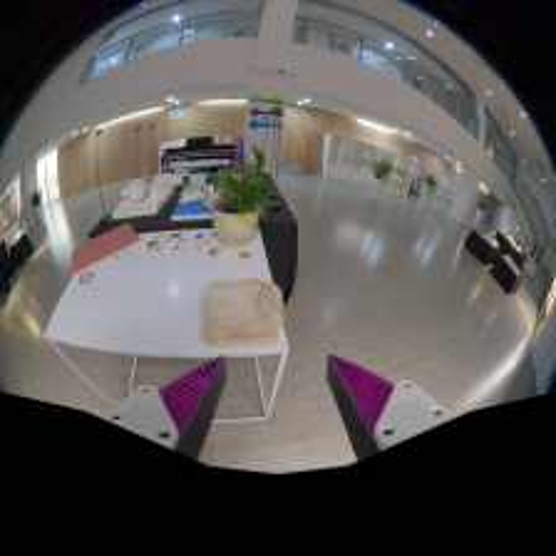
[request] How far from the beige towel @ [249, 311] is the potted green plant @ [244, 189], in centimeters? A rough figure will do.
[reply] 41 centimeters
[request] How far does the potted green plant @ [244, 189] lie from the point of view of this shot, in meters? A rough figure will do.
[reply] 0.68 meters
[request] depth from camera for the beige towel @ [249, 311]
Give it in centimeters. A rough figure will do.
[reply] 55 centimeters
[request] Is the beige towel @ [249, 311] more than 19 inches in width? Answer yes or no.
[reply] no
